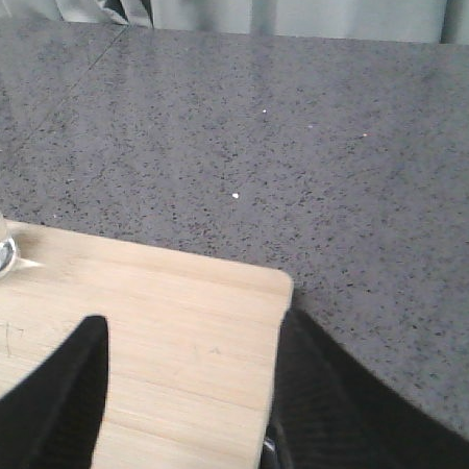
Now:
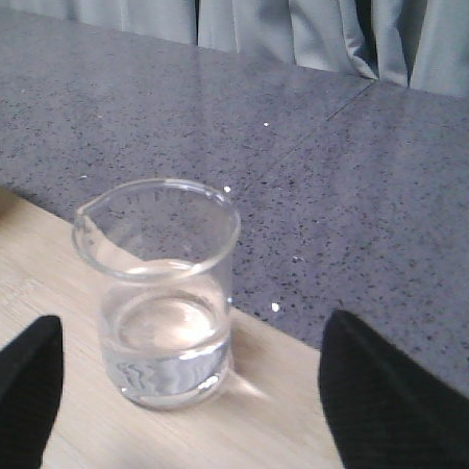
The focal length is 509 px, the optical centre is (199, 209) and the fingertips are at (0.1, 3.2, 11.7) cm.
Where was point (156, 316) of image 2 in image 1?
out of view
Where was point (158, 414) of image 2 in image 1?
out of view
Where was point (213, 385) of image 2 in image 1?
[7, 268]
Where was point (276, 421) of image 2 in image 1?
[48, 275]
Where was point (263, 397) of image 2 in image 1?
[39, 265]
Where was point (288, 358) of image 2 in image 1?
[55, 240]
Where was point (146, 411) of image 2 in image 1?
out of view
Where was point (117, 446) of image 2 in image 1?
out of view
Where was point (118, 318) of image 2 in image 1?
out of view
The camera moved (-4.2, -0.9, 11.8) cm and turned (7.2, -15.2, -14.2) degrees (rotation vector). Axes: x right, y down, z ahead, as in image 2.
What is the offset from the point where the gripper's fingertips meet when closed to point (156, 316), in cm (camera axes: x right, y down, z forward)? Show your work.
In image 1: out of view, so can't triangulate
Depth: about 15.4 cm
Right of the camera = (x - centre x) * depth / focal length = (156 - 199) * 15.4 / 509 = -1.3 cm
Down from the camera = (y - centre y) * depth / focal length = (316 - 209) * 15.4 / 509 = 3.2 cm
From the fingertips = (right, down, depth) - fingertips = (-1.3, 3.2, 15.4) - (0.1, 3.2, 11.7) = (-1.4, 0.0, 3.7) cm
If I closed now, would that point be between the fingertips? no
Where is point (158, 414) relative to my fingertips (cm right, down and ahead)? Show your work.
In image 1: out of view, so can't triangulate
Depth: about 16.4 cm
Right of the camera = (x - centre x) * depth / focal length = (158 - 199) * 16.4 / 509 = -1.3 cm
Down from the camera = (y - centre y) * depth / focal length = (414 - 209) * 16.4 / 509 = 6.6 cm
From the fingertips = (right, down, depth) - fingertips = (-1.3, 6.6, 16.4) - (0.1, 3.2, 11.7) = (-1.4, 3.4, 4.7) cm
If I closed now, would that point be between the fingertips? no
